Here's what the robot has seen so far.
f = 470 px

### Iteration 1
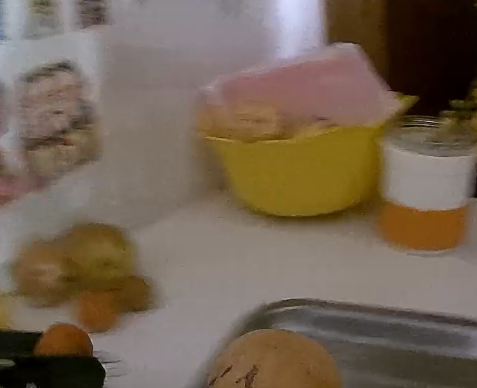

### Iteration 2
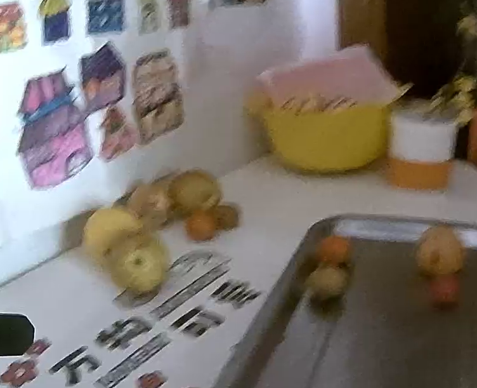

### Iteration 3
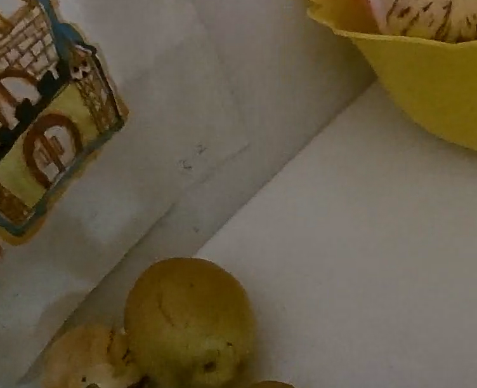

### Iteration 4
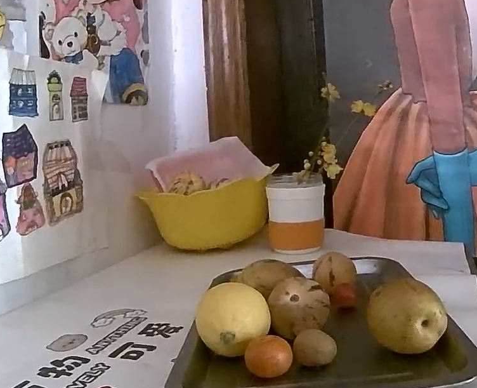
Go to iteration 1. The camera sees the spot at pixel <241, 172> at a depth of 17.4 in.
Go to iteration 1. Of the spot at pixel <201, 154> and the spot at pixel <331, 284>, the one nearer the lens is the spot at pixel <331, 284>.
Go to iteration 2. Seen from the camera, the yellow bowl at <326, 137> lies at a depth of 22.8 in.
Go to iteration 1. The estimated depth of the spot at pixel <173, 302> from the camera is 14.1 in.
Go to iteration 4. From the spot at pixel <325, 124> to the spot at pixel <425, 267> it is 19.7 in.
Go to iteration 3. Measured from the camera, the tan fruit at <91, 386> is 7.1 in away.
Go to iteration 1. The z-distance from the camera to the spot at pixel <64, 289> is 14.2 in.
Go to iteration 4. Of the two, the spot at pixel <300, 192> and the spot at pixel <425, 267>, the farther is the spot at pixel <300, 192>.
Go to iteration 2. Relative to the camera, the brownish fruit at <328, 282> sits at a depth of 14.6 in.
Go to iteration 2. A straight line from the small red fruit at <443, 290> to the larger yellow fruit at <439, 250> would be 1.7 in long.
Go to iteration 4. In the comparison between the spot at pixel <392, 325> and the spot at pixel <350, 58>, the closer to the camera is the spot at pixel <392, 325>.
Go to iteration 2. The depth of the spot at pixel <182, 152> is 23.4 in.
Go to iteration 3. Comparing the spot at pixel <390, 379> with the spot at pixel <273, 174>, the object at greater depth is the spot at pixel <273, 174>.
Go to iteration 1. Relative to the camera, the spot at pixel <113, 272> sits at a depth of 14.2 in.
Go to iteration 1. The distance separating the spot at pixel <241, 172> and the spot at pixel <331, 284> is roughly 5.5 in.
